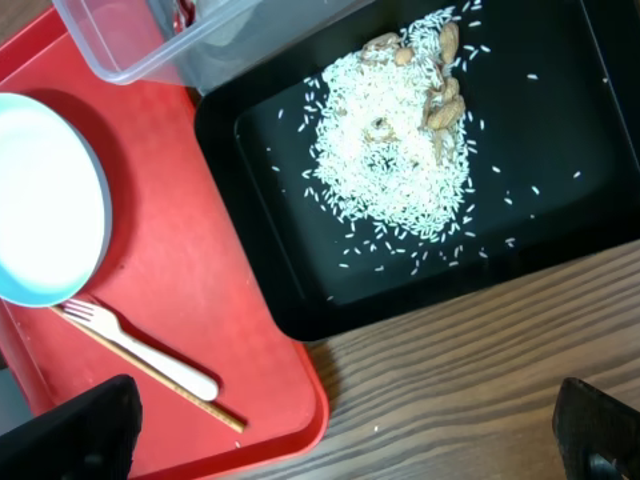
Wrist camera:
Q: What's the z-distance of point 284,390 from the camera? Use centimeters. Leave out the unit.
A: 36.4
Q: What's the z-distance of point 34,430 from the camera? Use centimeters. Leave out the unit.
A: 7.0
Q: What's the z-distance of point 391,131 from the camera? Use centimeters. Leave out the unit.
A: 29.1
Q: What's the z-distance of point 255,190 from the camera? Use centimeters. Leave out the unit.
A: 33.8
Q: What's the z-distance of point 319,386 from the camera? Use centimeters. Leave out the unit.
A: 33.7
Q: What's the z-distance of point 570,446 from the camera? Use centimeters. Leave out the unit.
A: 8.6
